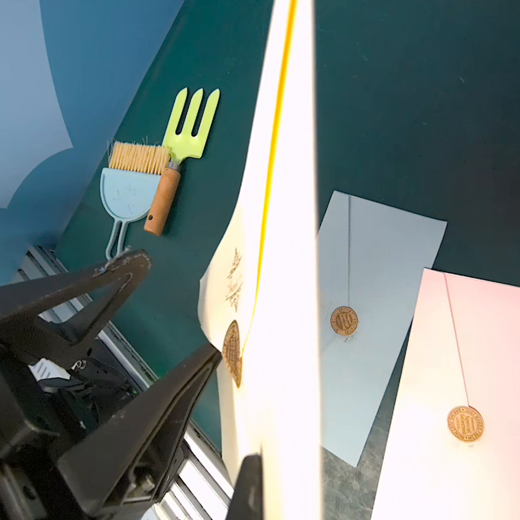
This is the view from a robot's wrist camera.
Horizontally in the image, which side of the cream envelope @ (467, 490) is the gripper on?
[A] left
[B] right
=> A
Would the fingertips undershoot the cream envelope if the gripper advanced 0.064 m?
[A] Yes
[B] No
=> A
